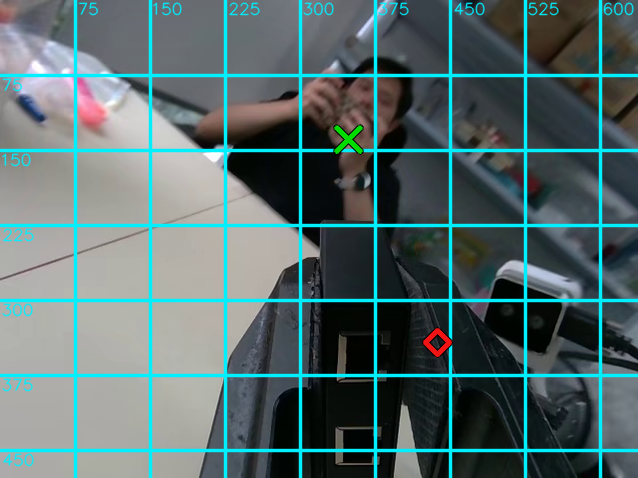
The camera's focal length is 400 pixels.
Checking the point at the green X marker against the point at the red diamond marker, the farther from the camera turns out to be the point at the green X marker.
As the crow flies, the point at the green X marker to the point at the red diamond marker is 30.3 inches.
